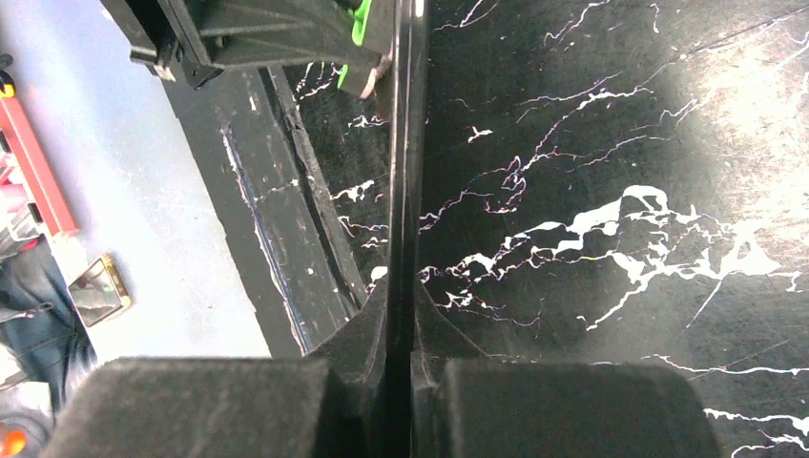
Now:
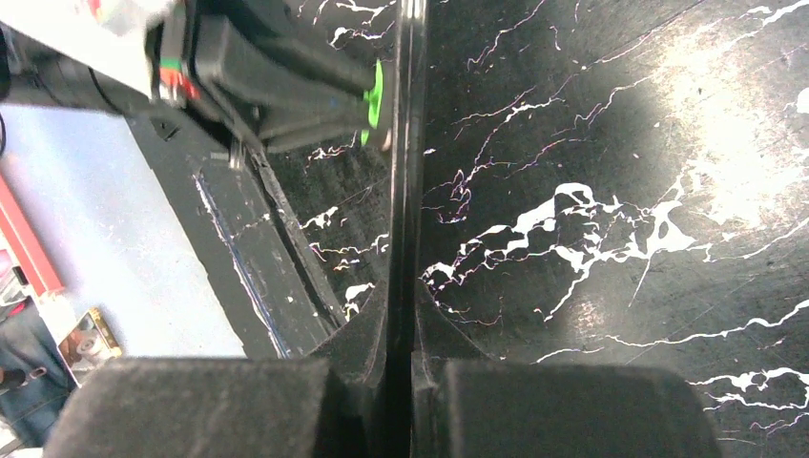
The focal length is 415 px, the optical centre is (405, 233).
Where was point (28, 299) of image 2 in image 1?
[41, 236]
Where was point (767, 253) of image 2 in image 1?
out of view
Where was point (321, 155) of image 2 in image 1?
[363, 123]
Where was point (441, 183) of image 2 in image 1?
[493, 169]
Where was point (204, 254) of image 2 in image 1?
[225, 213]
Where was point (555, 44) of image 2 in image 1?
[653, 25]
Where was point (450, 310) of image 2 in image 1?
[483, 305]
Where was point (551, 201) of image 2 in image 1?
[617, 203]
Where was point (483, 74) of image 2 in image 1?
[560, 52]
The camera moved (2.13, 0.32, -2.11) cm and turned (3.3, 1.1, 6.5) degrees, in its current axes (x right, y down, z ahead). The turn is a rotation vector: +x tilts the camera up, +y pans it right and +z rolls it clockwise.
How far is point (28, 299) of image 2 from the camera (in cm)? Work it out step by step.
Match in image 1: (41, 236)
Lens distortion: small
With the camera's turn undone = (41, 236) rotated by (-3.3, -1.1, -6.5) degrees = (29, 303)
Parallax in y = 303 - 299 = 4 px, too small to triangulate
Estimated depth ≈ 72.4 cm
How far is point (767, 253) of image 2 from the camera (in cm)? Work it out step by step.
Match in image 1: out of view, so can't triangulate
Estimated depth ≈ 20.4 cm
